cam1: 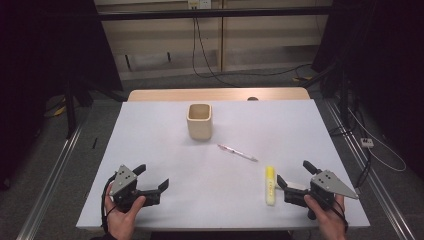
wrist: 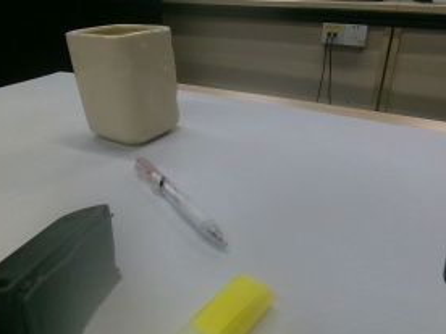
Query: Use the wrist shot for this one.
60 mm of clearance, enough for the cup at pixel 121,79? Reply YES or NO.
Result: NO
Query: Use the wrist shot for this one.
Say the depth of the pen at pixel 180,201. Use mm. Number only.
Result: 265
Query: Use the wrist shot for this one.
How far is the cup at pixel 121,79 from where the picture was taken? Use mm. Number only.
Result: 327
